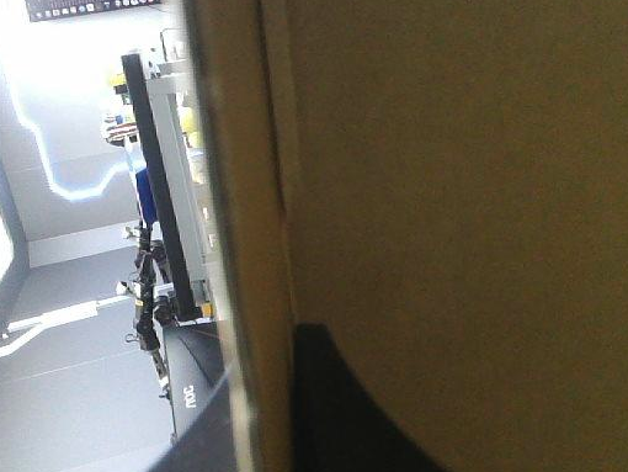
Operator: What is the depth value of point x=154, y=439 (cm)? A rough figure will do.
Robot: About 285 cm.
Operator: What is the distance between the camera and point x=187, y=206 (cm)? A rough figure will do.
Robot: About 158 cm.
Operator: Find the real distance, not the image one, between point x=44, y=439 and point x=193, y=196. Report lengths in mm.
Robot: About 1933 mm.
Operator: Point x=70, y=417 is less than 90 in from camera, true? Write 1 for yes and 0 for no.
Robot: 0
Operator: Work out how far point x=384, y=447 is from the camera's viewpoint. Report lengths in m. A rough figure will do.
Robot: About 0.08 m.
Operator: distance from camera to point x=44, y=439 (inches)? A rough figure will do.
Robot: About 114 in.
